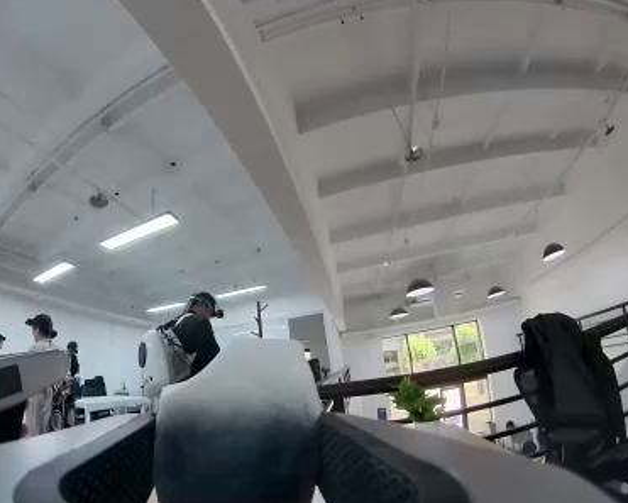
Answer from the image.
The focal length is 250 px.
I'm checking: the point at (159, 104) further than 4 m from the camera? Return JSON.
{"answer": false}
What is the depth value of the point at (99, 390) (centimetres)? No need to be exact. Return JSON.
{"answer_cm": 421}
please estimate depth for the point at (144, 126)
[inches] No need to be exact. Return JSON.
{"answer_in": 94}
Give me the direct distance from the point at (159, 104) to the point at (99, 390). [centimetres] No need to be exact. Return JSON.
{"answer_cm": 652}
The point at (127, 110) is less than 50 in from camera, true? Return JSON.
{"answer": false}
